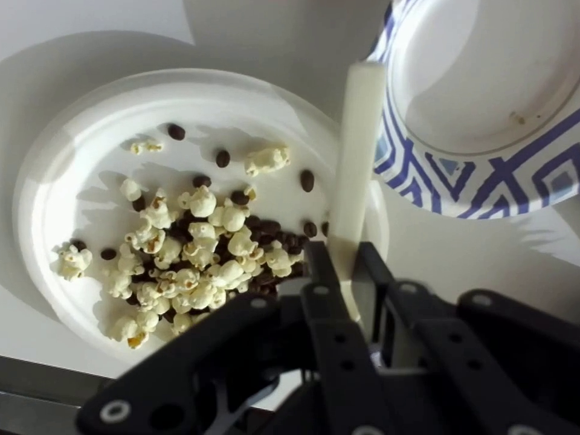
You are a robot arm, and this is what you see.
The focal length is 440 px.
Prompt: Which of the two, the plain white bowl at 195,81 or the cream spoon at 359,133, is further from the camera? Reply in plain English.
Response: I think the plain white bowl.

Prompt: Which is nearer to us in this shot, the surface at 88,28 or the surface at 186,401? Reply in plain English.
Response: Closer: the surface at 186,401

Prompt: what's the real distance the cream spoon at 359,133 to the plain white bowl at 195,81
I need it in cm. Roughly is fine. Reply in plain English.
Response: Approximately 10 cm.

Prompt: Between the surface at 2,377 and the surface at 186,401, how far is it, in cm? Roughly is fine. Reply in plain English.
Response: Around 158 cm.

Prompt: How much deeper does the surface at 74,222 sit in the image than the surface at 187,380, in cm? Roughly is fine. Reply in plain English.
Response: 16 cm behind.

Prompt: Which has the larger distance to the camera, the surface at 37,223 or the surface at 2,377? Reply in plain English.
Response: The surface at 2,377 is further.

